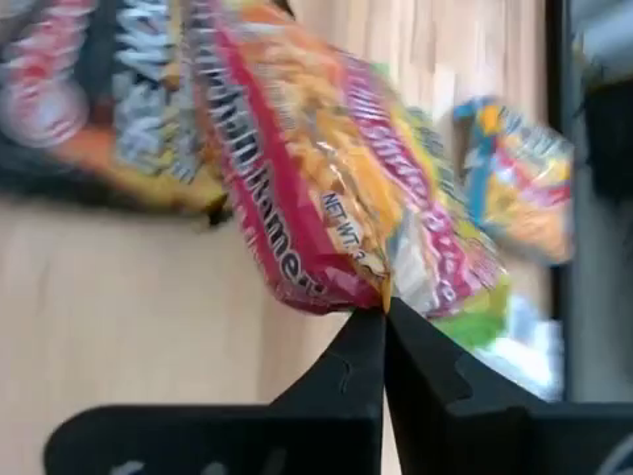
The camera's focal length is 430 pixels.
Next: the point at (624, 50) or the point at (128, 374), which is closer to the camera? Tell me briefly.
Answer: Pretty sure it's the point at (128, 374).
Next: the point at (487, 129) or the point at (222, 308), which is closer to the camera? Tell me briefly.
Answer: Pretty sure it's the point at (222, 308).
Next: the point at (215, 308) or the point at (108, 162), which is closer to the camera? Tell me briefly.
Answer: Pretty sure it's the point at (108, 162).
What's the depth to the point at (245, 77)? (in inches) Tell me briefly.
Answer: 4.9 inches.
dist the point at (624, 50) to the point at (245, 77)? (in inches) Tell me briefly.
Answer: roughly 109.7 inches
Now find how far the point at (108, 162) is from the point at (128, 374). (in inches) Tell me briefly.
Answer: approx 3.6 inches
